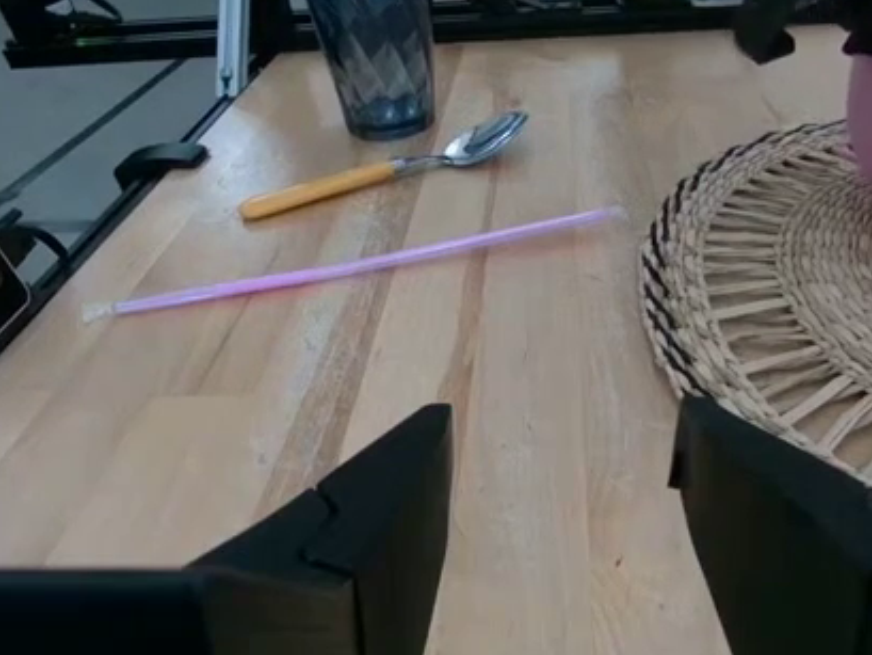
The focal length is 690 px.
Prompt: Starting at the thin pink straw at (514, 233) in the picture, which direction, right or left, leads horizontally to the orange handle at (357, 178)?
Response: left

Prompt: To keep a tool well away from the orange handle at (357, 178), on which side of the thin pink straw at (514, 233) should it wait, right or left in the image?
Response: right

